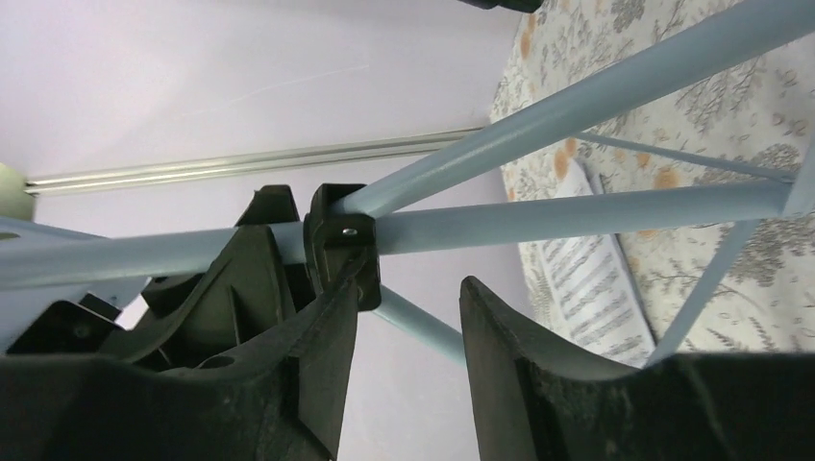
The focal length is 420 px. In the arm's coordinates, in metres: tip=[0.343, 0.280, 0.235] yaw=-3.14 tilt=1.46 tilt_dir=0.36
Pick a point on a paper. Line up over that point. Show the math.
Paper: pixel (586, 273)
Where the gripper would land: right of the picture
Error right in the picture ≈ -0.064 m
Error up in the picture ≈ -0.342 m
Picture right, in the arm's axes = (cos(yaw), sin(yaw)) = (cos(-3.14), sin(-3.14)) = (-1.000, -0.002)
Picture up, in the arm's axes = (-sin(yaw), cos(yaw)) = (0.002, -1.000)
Move = error right × picture right + error up × picture up = -0.064 × (-1.000, -0.002) + (-0.342) × (0.002, -1.000) = (0.063, 0.342) m
Goal = tip + move = (0.343, 0.280) + (0.063, 0.342) = (0.406, 0.622) m
Length of the move = √(0.063² + 0.342²) = 0.348 m
Already lined up (within 0.02 m)? 0.348 ≥ 0.02, so no
